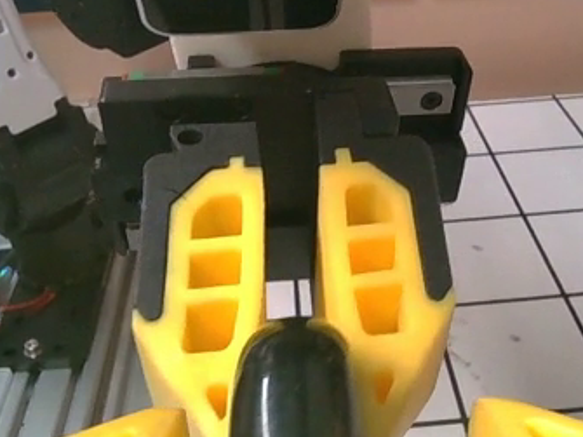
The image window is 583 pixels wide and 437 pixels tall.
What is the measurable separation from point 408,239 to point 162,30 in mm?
68

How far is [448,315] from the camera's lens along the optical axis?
0.453 ft

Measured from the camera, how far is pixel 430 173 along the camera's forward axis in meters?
0.151

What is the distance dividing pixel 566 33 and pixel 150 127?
743mm

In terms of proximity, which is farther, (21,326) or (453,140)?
(21,326)

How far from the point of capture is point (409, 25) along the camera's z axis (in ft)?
2.546

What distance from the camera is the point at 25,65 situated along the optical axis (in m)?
0.443

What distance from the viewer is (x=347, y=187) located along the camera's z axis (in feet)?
0.488

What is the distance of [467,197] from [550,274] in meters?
0.115

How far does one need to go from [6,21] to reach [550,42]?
2.009ft

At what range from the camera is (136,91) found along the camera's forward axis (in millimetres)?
165

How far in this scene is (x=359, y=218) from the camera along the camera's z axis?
154 mm

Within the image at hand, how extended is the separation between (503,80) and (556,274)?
1.177 ft

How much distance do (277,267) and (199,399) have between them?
0.071 meters

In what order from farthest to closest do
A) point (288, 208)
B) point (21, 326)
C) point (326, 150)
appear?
point (21, 326) > point (288, 208) > point (326, 150)

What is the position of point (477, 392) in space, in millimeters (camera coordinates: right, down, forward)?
(122, 113, 450)

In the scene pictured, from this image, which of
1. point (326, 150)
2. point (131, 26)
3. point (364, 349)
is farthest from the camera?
point (131, 26)

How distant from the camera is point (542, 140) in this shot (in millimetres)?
685

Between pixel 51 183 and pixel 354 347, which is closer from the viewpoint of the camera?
pixel 354 347

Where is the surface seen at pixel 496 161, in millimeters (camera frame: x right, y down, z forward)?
(200, -56, 660)

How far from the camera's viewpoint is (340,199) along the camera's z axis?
0.484ft

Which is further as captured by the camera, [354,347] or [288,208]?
[288,208]

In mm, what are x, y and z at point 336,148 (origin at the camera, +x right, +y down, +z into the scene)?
(10, -16, 154)
